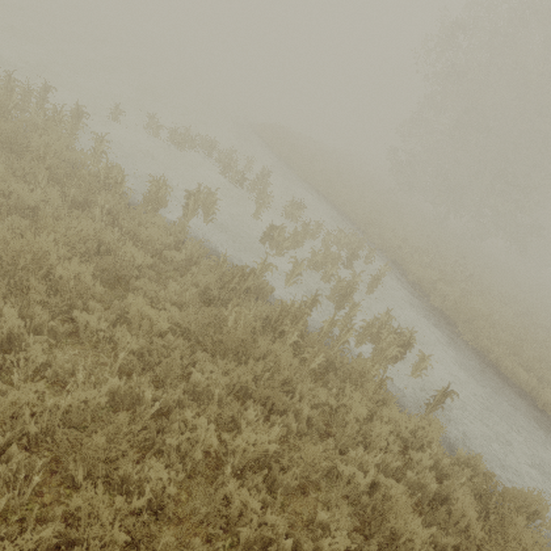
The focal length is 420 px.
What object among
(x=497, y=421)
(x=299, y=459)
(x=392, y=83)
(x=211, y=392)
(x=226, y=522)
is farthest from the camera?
(x=392, y=83)

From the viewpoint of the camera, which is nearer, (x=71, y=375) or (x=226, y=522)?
(x=226, y=522)

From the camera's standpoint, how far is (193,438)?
4.14 meters

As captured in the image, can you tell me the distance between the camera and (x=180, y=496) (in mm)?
3888

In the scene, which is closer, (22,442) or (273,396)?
(22,442)

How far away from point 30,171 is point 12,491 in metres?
5.59

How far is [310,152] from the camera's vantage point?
27.9 meters

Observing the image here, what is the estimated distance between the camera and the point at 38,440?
377 cm

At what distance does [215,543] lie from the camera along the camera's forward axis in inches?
138

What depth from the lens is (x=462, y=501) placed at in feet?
15.3

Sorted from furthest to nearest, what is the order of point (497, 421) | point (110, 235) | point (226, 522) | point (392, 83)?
point (392, 83) > point (497, 421) > point (110, 235) > point (226, 522)

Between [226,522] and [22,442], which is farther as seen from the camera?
[226,522]

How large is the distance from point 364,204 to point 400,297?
8729 millimetres

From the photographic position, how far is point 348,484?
15.1ft

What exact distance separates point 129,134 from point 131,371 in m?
11.6

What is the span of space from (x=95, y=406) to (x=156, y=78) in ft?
92.0

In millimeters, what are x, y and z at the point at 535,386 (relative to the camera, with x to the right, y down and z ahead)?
(7411, 3143, 10898)

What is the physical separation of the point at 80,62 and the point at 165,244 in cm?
1744

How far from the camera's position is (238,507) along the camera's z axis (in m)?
3.55

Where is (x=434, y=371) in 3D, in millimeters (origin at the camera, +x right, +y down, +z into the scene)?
(3802, 2302, 9428)

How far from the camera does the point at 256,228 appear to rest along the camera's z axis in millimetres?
12554

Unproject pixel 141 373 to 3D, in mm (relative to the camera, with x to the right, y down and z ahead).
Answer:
(-1578, 1189, 5103)
